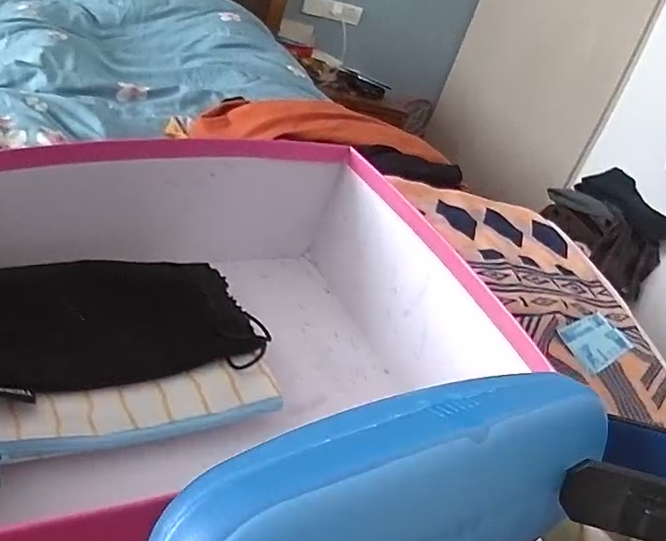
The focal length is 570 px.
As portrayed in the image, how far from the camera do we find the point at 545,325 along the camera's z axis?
1.728 ft

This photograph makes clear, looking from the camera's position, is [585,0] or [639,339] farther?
[585,0]

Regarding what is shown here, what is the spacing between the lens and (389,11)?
89.51 inches

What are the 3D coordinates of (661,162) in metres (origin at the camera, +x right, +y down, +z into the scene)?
(1.052, -0.423, 1.620)

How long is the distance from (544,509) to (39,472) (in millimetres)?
230

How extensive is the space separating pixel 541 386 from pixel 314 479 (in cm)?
7.3

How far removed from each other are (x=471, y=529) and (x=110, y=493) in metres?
0.197

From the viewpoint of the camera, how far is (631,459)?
0.581ft

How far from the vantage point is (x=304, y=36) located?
2223mm

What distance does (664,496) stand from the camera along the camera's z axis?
12.8 cm

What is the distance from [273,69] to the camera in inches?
51.84

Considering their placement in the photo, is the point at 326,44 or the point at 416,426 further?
the point at 326,44

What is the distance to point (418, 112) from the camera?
8.411ft

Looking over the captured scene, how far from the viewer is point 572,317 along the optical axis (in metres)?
0.573

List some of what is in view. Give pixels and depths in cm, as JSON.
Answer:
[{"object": "striped zip pouch", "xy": [118, 416], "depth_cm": 27.2}, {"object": "blue oval case", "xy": [358, 513], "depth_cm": 10.4}, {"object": "black pouch", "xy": [90, 324], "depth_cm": 30.2}]

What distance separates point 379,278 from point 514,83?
2083 millimetres

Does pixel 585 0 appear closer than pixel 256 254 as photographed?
No

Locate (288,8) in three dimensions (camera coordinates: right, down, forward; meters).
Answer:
(-0.143, -1.078, 2.134)
